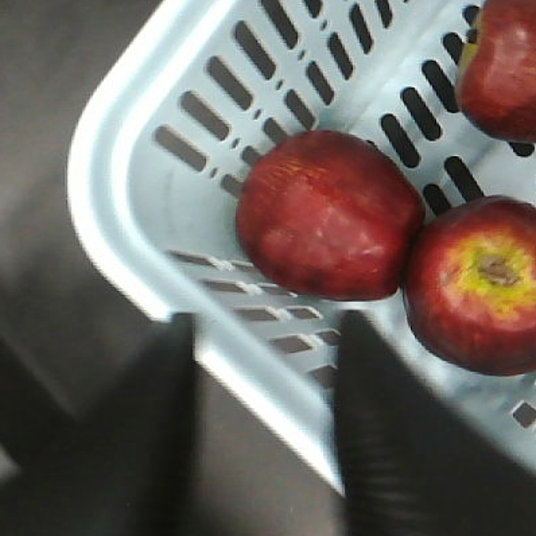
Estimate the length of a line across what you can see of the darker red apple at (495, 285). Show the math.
True size ≈ 7.1 cm
Edge pixels: (468, 368), (523, 202)
Apparent size = √((523 − 468)² + (368 − 202)²) = 175 px
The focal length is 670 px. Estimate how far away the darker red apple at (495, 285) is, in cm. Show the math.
Depth = focal length × true size / apparent size = 670 × 7.1 / 175 = 27.2 cm
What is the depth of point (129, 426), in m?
0.090
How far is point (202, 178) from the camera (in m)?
0.280
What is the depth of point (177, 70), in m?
0.237
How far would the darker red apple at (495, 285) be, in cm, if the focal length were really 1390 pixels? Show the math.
Depth = focal length × true size / apparent size = 1390 × 7.1 / 175 = 56.4 cm
